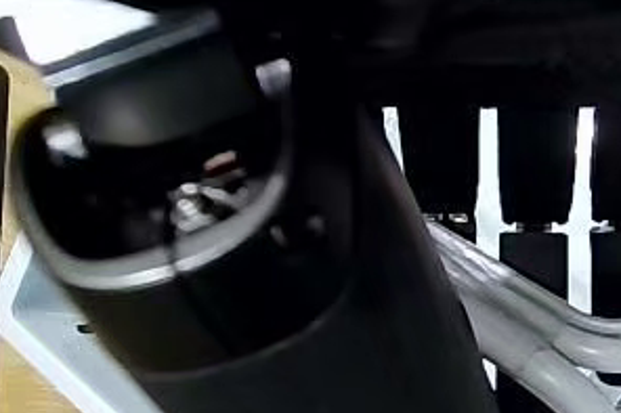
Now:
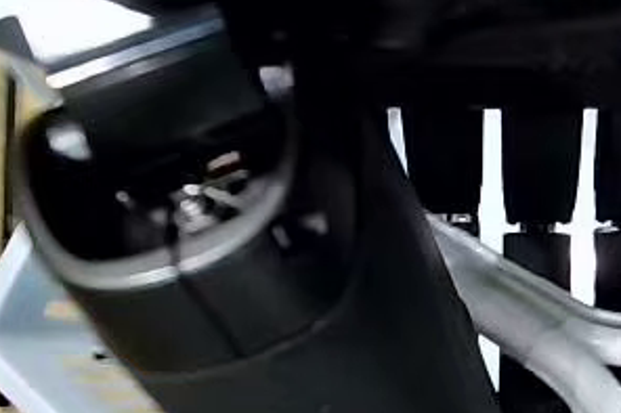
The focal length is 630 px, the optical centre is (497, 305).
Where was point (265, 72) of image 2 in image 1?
on the gripper
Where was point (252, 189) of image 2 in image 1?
on the gripper
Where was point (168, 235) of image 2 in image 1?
on the gripper
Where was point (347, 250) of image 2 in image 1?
on the gripper
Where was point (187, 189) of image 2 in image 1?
on the gripper
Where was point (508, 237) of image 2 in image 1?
on the gripper
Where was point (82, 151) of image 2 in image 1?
on the gripper
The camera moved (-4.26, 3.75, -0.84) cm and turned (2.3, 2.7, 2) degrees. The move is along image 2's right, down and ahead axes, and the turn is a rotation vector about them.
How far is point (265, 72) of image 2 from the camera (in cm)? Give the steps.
Same point in image 1: it moves with the camera, so can't triangulate
Depth by eye ≈ 5.5 cm
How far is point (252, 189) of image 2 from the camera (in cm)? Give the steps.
Same point in image 1: it moves with the camera, so can't triangulate
Depth by eye ≈ 5.2 cm
